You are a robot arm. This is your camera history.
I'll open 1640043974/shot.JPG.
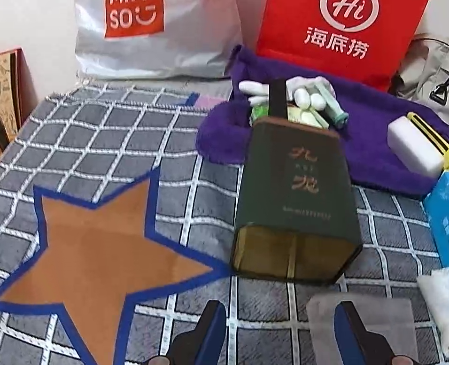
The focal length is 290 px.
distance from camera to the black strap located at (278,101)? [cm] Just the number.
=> 32.1
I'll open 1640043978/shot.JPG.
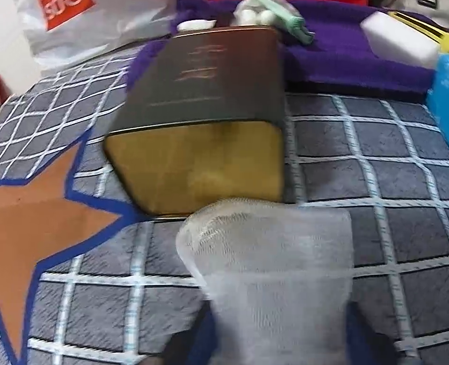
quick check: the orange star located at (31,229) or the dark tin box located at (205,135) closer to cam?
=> dark tin box
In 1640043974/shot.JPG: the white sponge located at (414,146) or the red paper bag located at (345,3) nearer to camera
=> white sponge
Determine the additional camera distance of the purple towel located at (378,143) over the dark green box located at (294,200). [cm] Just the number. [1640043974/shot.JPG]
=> 17.4
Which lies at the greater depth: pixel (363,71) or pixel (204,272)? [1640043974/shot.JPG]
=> pixel (363,71)
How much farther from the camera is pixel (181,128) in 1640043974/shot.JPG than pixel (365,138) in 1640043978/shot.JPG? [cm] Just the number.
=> 13.6
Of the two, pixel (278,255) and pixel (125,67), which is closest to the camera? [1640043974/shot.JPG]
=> pixel (278,255)
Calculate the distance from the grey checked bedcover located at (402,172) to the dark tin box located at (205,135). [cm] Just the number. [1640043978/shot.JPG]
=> 12.6
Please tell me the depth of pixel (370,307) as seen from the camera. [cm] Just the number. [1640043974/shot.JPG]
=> 18.4
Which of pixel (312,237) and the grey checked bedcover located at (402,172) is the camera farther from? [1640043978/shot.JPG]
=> grey checked bedcover located at (402,172)
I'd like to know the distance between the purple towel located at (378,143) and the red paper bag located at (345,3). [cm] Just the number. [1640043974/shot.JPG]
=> 21.4
